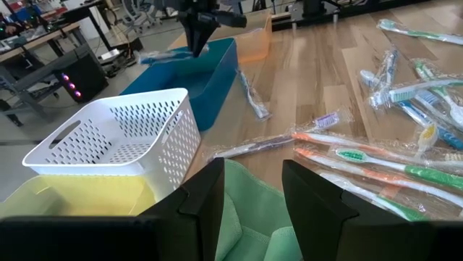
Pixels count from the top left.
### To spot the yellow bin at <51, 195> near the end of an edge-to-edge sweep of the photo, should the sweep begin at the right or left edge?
Right.

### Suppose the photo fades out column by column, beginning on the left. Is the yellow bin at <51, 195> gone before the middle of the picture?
Yes.

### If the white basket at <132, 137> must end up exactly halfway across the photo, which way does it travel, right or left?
Right.

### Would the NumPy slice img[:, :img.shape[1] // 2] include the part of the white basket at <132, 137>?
Yes.

